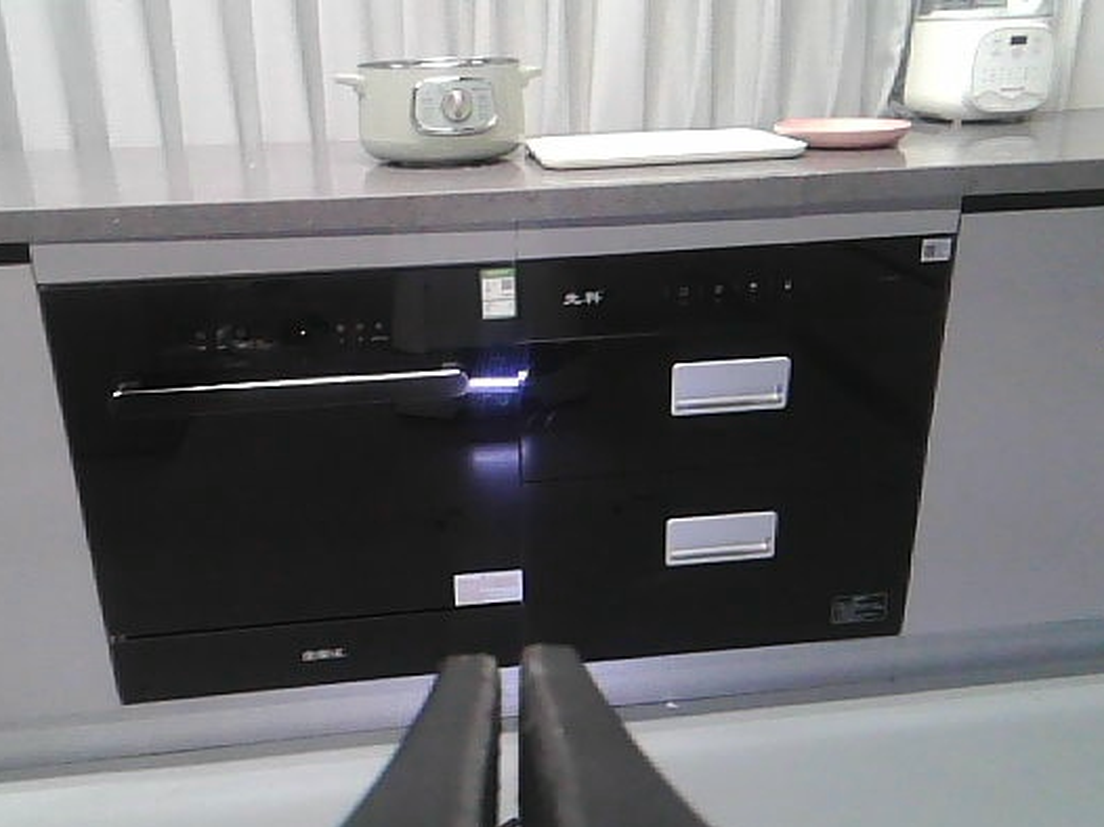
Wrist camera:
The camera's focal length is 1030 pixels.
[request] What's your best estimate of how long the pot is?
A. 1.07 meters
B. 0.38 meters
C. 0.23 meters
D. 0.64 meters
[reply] C.
